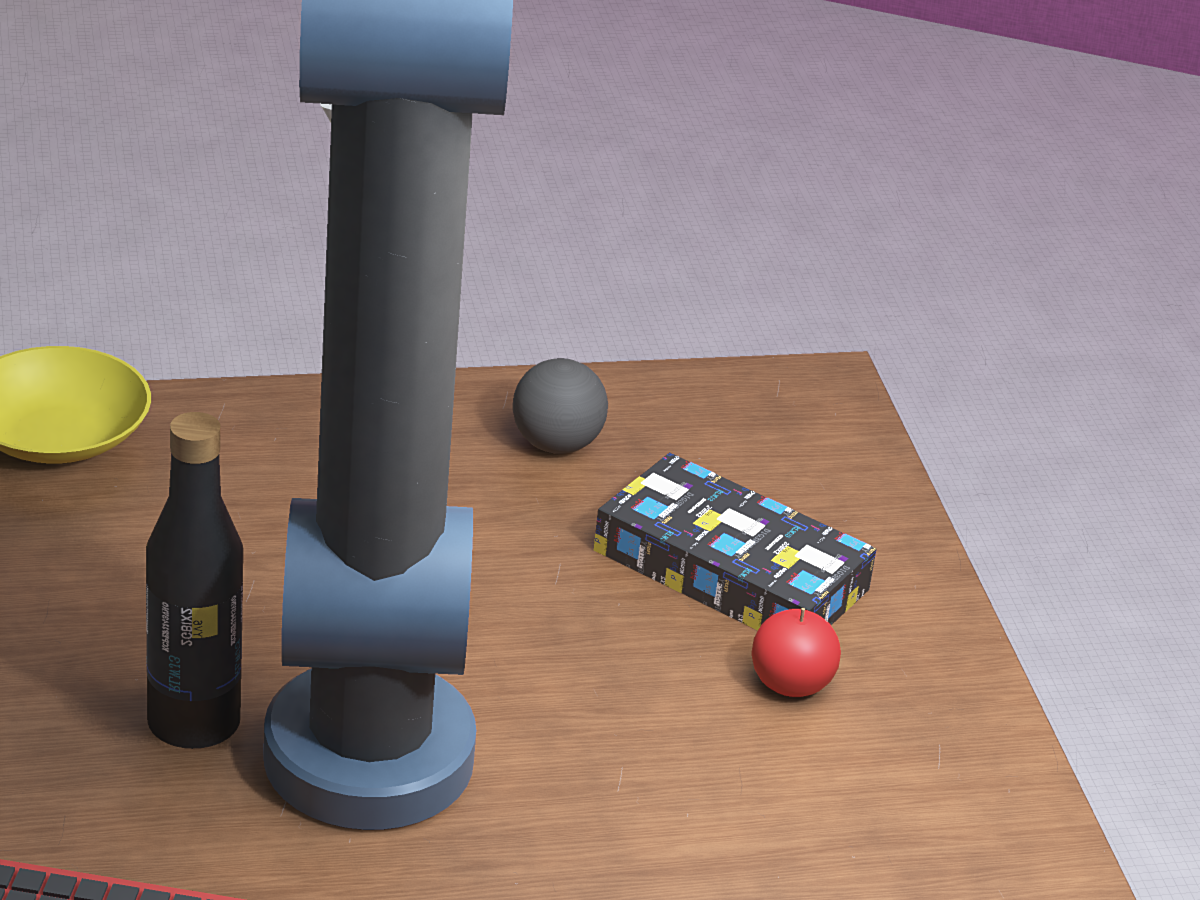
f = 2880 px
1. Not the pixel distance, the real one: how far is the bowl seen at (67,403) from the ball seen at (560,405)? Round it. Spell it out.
thirty-seven centimetres
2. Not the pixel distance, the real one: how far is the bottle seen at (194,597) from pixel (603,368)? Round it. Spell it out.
fifty-six centimetres
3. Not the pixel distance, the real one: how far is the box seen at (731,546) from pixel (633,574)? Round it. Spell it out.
eight centimetres
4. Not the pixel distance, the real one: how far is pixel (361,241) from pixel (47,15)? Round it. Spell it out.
two hundred sixty-nine centimetres
